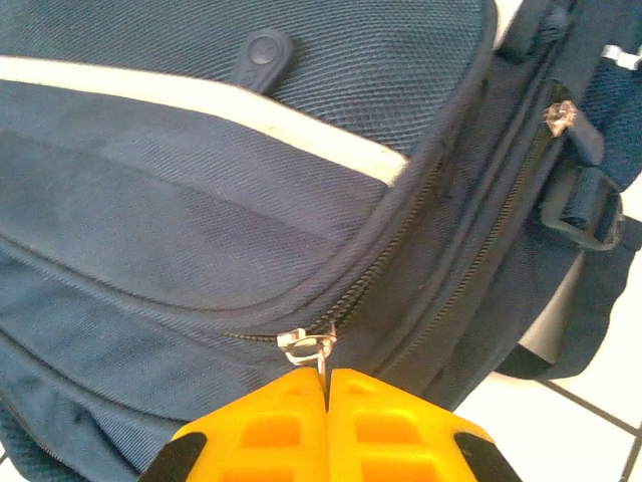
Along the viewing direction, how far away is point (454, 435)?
6.1 centimeters
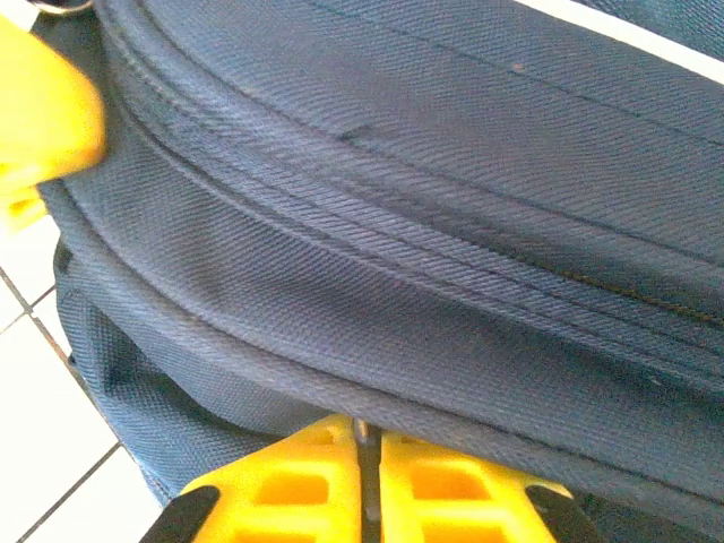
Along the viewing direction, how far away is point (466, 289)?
7.2 centimeters
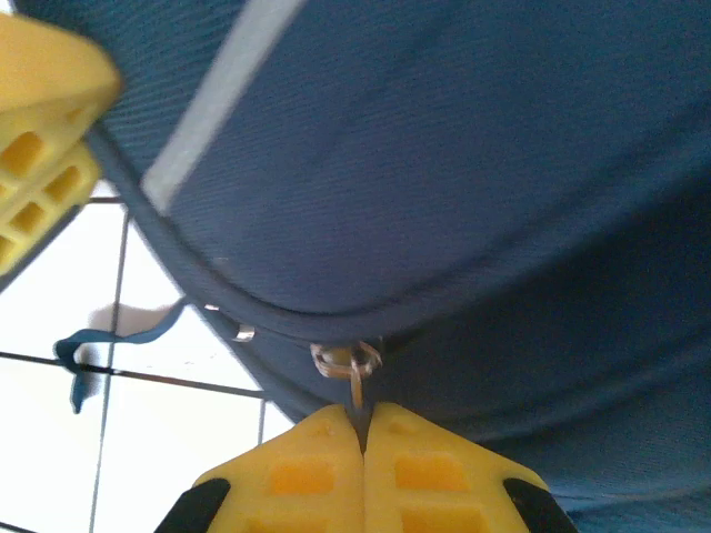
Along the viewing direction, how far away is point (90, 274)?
26.2 centimeters
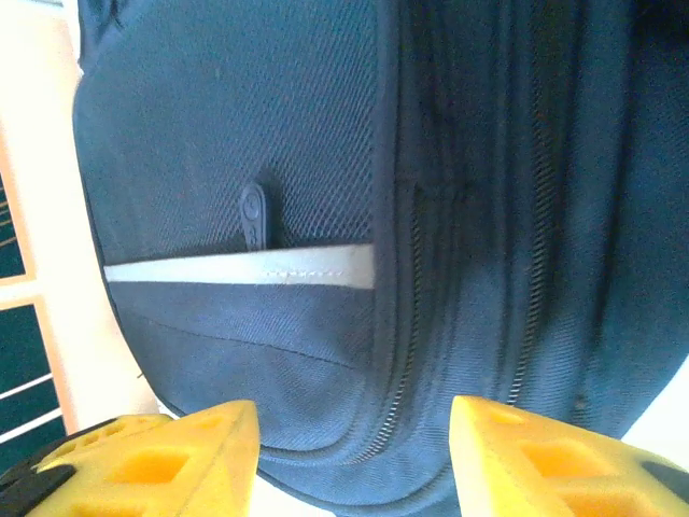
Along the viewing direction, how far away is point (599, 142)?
9.6 centimeters
